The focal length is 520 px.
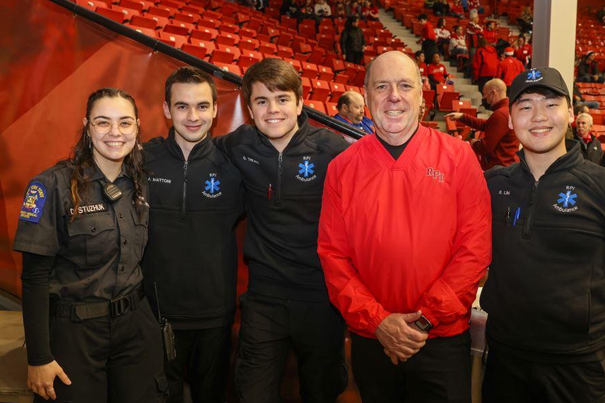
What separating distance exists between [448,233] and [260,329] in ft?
2.67

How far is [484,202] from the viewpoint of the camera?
1.73 m

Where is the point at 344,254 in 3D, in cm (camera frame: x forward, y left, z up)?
(182, -15, -19)

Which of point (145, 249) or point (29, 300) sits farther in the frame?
point (145, 249)

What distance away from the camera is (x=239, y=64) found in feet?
24.4

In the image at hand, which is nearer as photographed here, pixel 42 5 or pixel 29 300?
pixel 29 300

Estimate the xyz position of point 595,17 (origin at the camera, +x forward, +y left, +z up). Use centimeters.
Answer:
(2034, -1179, 744)

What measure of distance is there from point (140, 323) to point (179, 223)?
1.34 feet

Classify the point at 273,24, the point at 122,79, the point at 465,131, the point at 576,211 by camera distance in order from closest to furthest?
the point at 576,211 < the point at 122,79 < the point at 465,131 < the point at 273,24

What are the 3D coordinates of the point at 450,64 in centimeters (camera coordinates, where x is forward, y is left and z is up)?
(1291, -373, 344)

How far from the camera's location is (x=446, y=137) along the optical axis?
1.82 m

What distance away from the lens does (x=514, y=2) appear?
782 inches

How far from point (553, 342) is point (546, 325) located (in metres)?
0.06

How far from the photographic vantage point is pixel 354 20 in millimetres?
12239

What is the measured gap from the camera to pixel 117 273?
1.87 meters

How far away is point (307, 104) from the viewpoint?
19.2 feet

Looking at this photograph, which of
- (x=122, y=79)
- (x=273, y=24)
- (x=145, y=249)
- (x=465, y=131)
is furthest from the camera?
(x=273, y=24)

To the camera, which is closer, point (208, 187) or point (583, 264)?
point (583, 264)

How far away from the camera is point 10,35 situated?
289 centimetres

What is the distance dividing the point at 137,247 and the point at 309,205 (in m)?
0.65

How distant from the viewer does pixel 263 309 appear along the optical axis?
6.67 ft

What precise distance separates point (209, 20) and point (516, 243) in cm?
895

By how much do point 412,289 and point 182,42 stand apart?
589cm
